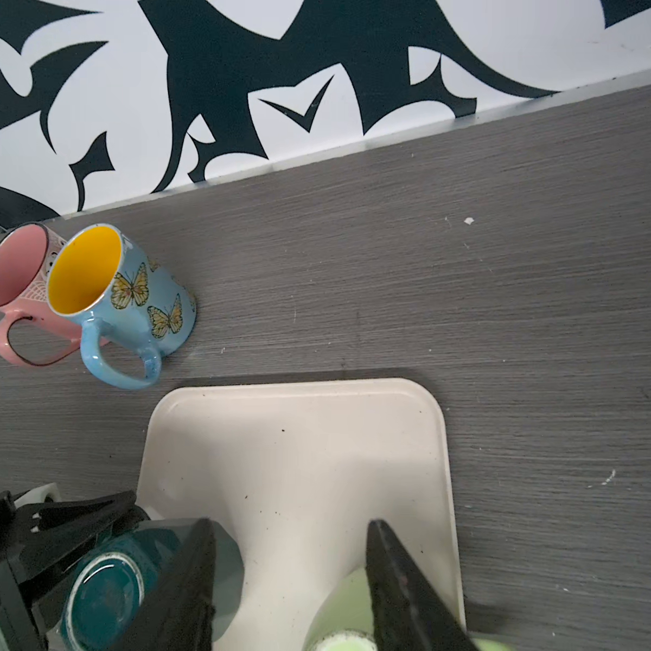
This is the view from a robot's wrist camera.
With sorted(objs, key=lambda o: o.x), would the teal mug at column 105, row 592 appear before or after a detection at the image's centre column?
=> Before.
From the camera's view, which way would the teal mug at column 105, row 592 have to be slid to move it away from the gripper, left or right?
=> Left.
